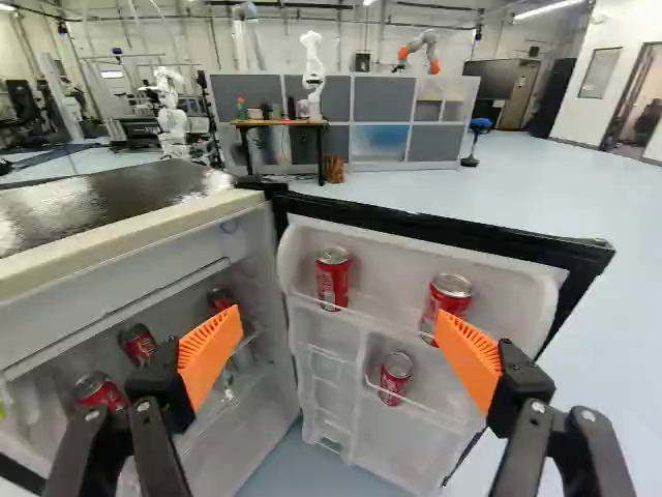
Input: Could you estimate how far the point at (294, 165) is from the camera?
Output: 3.49 metres
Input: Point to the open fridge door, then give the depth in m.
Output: (414, 257), 0.36 metres
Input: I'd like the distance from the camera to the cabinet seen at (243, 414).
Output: 0.83 metres
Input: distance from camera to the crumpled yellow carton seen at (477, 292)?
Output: crumpled yellow carton not found
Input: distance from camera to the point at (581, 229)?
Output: 2.18 metres
